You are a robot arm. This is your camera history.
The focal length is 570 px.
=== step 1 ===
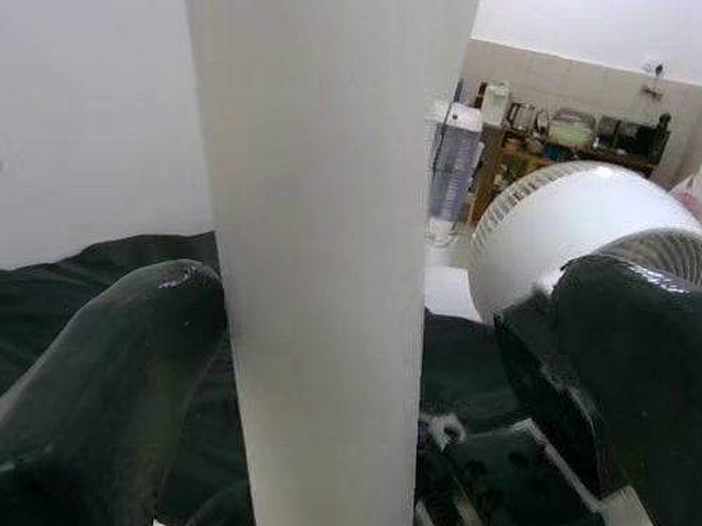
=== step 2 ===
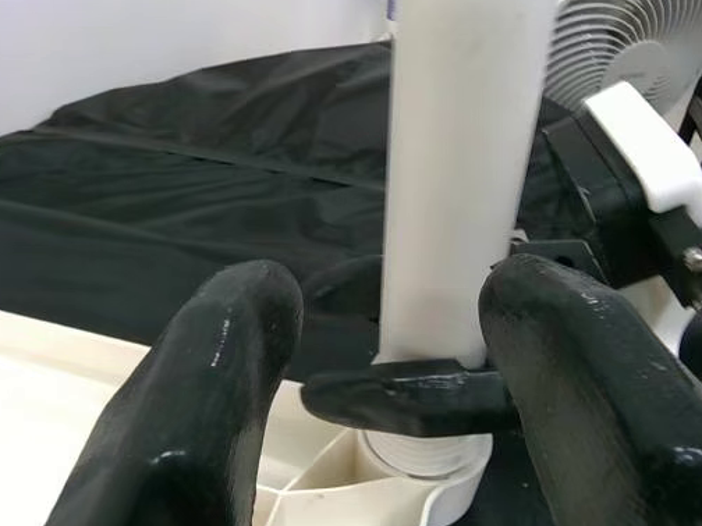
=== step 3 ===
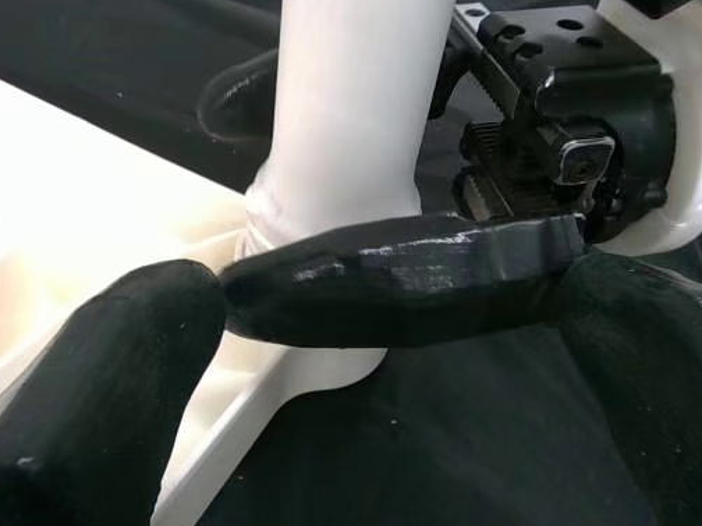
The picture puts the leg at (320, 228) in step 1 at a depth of 7.6 cm.
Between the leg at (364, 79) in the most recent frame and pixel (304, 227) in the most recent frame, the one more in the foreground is the leg at (364, 79) in the most recent frame.
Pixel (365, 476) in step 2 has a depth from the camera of 23.7 cm.
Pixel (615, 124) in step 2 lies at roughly 17.3 cm from the camera.
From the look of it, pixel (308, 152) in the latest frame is 13.7 cm from the camera.
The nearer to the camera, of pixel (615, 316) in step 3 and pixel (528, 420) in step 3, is pixel (615, 316) in step 3.
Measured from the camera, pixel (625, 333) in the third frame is 8.0 cm away.
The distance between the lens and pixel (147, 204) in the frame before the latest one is 43.8 cm.
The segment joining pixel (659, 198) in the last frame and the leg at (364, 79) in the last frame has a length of 7.4 cm.
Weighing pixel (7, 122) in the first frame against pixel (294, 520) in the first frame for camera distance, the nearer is pixel (294, 520) in the first frame.
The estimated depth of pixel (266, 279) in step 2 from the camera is 9.0 cm.
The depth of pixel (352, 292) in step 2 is 21.9 cm.
